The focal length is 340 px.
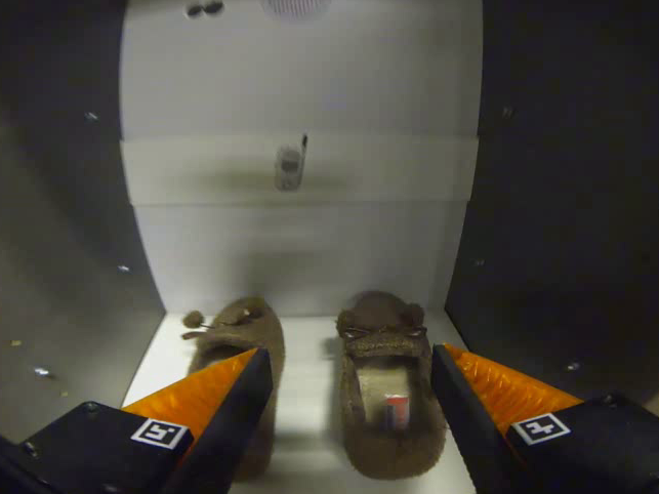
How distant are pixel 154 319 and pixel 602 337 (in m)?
0.413

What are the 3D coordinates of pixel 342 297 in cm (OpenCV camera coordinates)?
(1.4, 6.5, 37.3)

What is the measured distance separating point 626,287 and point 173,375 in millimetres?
358

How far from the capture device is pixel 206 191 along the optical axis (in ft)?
0.996

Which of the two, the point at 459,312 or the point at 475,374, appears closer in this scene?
the point at 475,374

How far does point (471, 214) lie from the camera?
0.311 m

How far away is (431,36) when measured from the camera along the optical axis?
234mm

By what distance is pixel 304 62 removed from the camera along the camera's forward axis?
9.77 inches

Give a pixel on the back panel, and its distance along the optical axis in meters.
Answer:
[300,77], 0.255 meters

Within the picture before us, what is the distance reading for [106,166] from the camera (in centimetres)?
25.2

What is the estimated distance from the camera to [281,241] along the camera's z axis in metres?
0.334

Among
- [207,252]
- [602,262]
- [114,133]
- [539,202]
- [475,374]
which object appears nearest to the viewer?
[475,374]

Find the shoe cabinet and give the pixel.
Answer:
[28, 243]

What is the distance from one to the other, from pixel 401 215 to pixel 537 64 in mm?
204

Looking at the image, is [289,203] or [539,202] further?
[289,203]

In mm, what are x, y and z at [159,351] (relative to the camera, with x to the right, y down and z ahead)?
(-177, 128, 304)

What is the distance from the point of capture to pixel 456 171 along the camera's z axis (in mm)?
300

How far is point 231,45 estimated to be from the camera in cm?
23.7

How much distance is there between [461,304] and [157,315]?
344 millimetres

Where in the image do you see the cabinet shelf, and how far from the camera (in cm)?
(311,437), 22.9 cm
